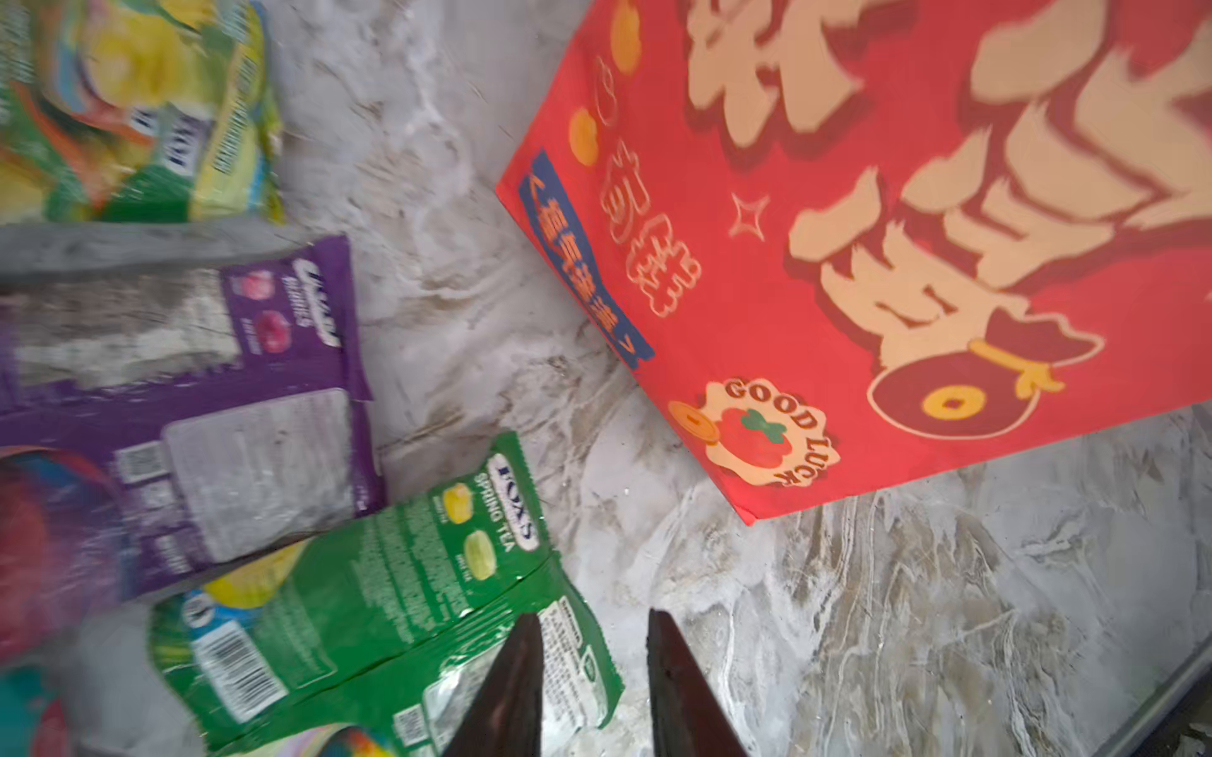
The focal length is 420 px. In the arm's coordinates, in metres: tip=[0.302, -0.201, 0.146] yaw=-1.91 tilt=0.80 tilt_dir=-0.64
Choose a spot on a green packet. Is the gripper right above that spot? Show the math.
Green packet: at (334, 634)
Where the gripper would land: (535, 582)
Error right in the image ≈ -0.073 m
Error up in the image ≈ -0.014 m
Image right, in the arm's axes = (cos(yaw), sin(yaw)) = (cos(-1.91), sin(-1.91)) = (-0.333, -0.943)
Image up, in the arm's axes = (-sin(yaw), cos(yaw)) = (0.943, -0.333)
Move = error right × image right + error up × image up = -0.073 × (-0.333, -0.943) + (-0.014) × (0.943, -0.333) = (0.011, 0.074) m
Target = tip + move = (0.302, -0.201) + (0.011, 0.074) = (0.313, -0.127) m
Distance to move = √(0.011² + 0.074²) = 0.075 m
Lined up (within 0.02 m)? 0.075 ≥ 0.02, so no
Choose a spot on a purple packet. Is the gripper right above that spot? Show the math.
Purple packet: at (187, 450)
Where the gripper would land: (535, 582)
Error right in the image ≈ -0.132 m
Error up in the image ≈ 0.047 m
Image right, in the arm's axes = (cos(yaw), sin(yaw)) = (cos(-1.91), sin(-1.91)) = (-0.333, -0.943)
Image up, in the arm's axes = (-sin(yaw), cos(yaw)) = (0.943, -0.333)
Move = error right × image right + error up × image up = -0.132 × (-0.333, -0.943) + 0.047 × (0.943, -0.333) = (0.088, 0.109) m
Target = tip + move = (0.302, -0.201) + (0.088, 0.109) = (0.390, -0.092) m
Distance to move = √(0.088² + 0.109²) = 0.140 m
Lined up (within 0.02 m)? 0.140 ≥ 0.02, so no
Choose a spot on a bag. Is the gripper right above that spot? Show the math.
Bag: at (868, 214)
Where the gripper would land: (535, 582)
Error right in the image ≈ 0.069 m
Error up in the image ≈ 0.099 m
Image right, in the arm's axes = (cos(yaw), sin(yaw)) = (cos(-1.91), sin(-1.91)) = (-0.333, -0.943)
Image up, in the arm's axes = (-sin(yaw), cos(yaw)) = (0.943, -0.333)
Move = error right × image right + error up × image up = 0.069 × (-0.333, -0.943) + 0.099 × (0.943, -0.333) = (0.070, -0.098) m
Target = tip + move = (0.302, -0.201) + (0.070, -0.098) = (0.372, -0.299) m
Distance to move = √(0.070² + (-0.098)²) = 0.120 m
Lined up (within 0.02 m)? 0.120 ≥ 0.02, so no
